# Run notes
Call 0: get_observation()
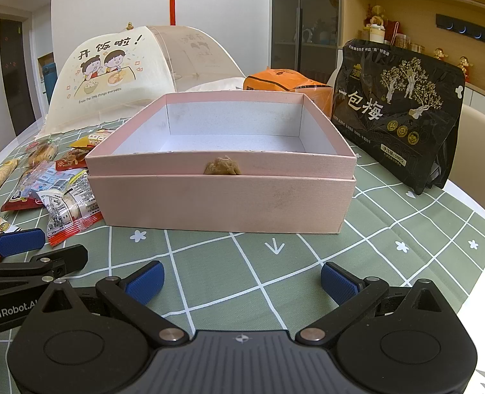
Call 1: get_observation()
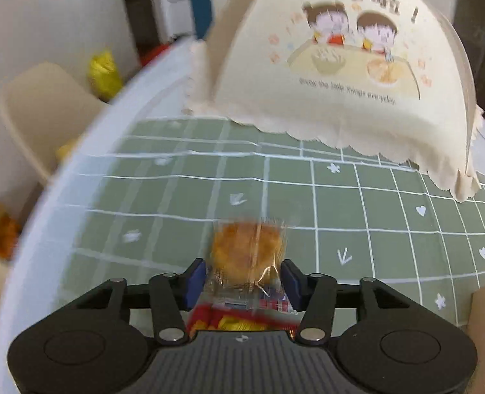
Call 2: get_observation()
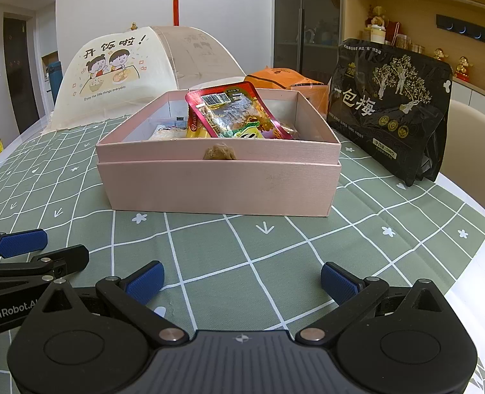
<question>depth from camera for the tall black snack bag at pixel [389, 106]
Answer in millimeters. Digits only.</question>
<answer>257</answer>
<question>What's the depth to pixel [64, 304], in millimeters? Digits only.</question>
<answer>63</answer>
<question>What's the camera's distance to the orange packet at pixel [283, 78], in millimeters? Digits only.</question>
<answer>372</answer>
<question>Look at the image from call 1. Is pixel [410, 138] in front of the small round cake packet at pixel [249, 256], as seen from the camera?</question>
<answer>No</answer>
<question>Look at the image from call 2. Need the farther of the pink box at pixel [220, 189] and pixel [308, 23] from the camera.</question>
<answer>pixel [308, 23]</answer>
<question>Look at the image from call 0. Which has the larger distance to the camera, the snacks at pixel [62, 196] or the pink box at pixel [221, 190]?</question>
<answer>snacks</answer>
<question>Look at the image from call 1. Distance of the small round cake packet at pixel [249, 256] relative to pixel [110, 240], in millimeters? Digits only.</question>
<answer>139</answer>
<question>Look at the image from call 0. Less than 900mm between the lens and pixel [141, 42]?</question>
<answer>Yes</answer>
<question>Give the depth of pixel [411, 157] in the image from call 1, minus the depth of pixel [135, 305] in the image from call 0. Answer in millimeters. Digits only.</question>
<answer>176</answer>
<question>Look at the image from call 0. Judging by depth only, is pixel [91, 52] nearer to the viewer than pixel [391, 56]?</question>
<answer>No</answer>
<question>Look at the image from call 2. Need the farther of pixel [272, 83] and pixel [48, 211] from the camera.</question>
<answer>pixel [272, 83]</answer>
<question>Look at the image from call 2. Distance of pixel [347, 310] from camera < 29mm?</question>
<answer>No</answer>
